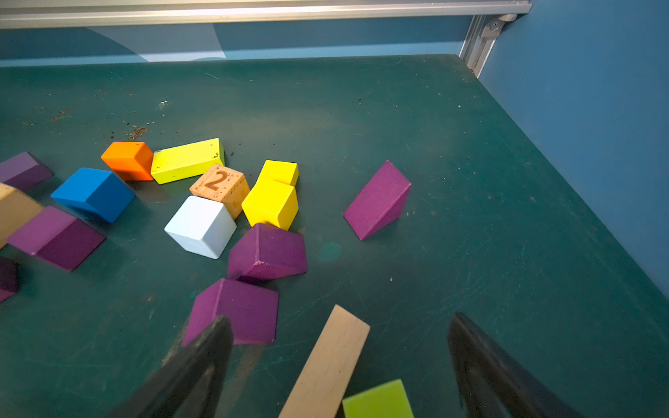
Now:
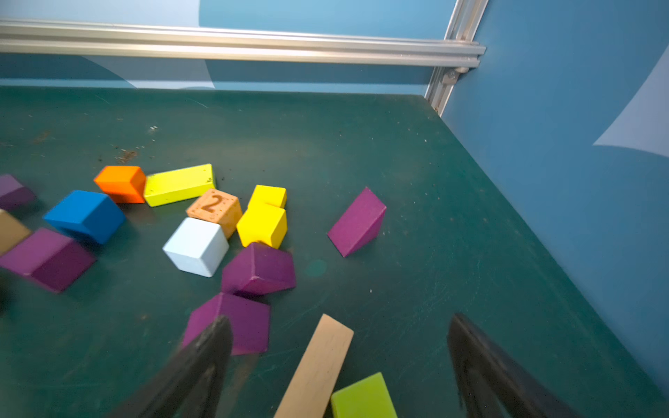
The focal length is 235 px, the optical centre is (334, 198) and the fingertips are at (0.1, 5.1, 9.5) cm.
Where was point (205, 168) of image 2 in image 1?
[212, 142]
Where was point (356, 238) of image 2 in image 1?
[376, 219]
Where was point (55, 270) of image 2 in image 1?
[61, 249]
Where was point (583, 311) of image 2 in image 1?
[660, 313]
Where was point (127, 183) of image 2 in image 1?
[132, 160]
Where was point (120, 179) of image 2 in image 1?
[125, 155]
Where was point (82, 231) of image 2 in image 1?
[88, 209]
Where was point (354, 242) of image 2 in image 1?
[373, 223]
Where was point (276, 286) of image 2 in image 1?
[284, 271]
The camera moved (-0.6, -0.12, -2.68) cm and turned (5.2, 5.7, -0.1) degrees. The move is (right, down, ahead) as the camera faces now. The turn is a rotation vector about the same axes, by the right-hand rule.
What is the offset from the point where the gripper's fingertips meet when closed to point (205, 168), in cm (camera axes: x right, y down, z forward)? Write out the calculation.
In image 1: (212, 142)
Lens distortion: small
With the camera's turn undone = (212, 142) rotated by (-5.2, -5.7, 0.1) degrees = (183, 161)
Shift in x = 183 - 205 = -22 px
Pixels from centre = 183 - 334 = -151 px
Depth = (focal length * move right - pixels from centre * move ahead) / shift = (235 * (-0.6) - (-151) * (-2.68)) / (-22) = (-141 - 404.68) / (-22) = -545.68 / (-22) = 24.8 cm
Right of the camera: about -13.6 cm
Down from the camera: about -3.0 cm
Offset = (right, down, depth) - fingertips = (-13.6, -3.0, 24.8) - (0.1, 5.1, 9.5) = (-13.7, -8.1, 15.3) cm
Between the fingers? no
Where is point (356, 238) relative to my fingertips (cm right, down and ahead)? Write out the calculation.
In image 1: (376, 219)
Lens distortion: small
With the camera's turn undone = (376, 219) rotated by (-5.2, -5.7, 0.1) degrees = (353, 240)
Shift in x = 353 - 356 = -3 px, too small to triangulate
Depth: about 21.4 cm
Right of the camera: about 2.1 cm
Down from the camera: about 3.4 cm
Offset = (right, down, depth) - fingertips = (2.1, 3.4, 21.4) - (0.1, 5.1, 9.5) = (2.0, -1.7, 11.9) cm
Between the fingers? no
